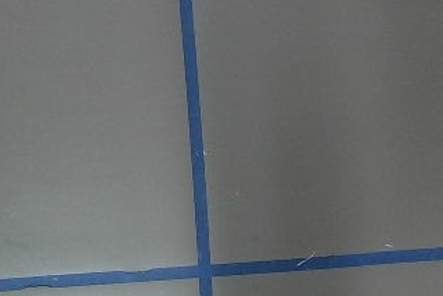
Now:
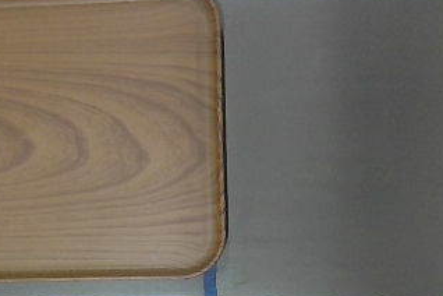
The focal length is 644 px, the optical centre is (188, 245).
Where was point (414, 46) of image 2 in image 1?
[74, 32]
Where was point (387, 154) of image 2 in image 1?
[57, 136]
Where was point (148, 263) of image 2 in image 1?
out of view
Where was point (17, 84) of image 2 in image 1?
out of view
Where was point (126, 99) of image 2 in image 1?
out of view
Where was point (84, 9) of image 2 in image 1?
out of view
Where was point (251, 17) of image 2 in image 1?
out of view
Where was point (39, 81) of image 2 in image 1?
out of view
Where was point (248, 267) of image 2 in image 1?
out of view
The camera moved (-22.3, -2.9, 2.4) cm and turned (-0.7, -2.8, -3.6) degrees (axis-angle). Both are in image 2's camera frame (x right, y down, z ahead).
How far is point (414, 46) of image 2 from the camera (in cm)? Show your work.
Match in image 1: (74, 32)
Lens distortion: small
With the camera's turn undone = (74, 32) rotated by (0.7, 2.8, 3.6) degrees = (120, 19)
Parallax in x = 120 - 414 = -294 px
Pixels from centre = 120 - 188 = -68 px
Depth = (focal length · move right - pixels from centre · move ahead) / parallax = (644 · (-22.3) - (-68) · 2.4) / (-294) = (-14361.2 - (-163.2)) / (-294) = -14198 / (-294) = 48.3 cm
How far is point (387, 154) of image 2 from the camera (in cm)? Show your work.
Match in image 1: (57, 136)
Lens distortion: small
With the camera's turn undone = (57, 136) rotated by (0.7, 2.8, 3.6) degrees = (96, 122)
Parallax in x = 96 - 387 = -291 px
Pixels from centre = 96 - 188 = -92 px
Depth = (focal length · move right - pixels from centre · move ahead) / parallax = (644 · (-22.3) - (-92) · 2.4) / (-291) = (-14361.2 - (-220.8)) / (-291) = -14140.4 / (-291) = 48.6 cm
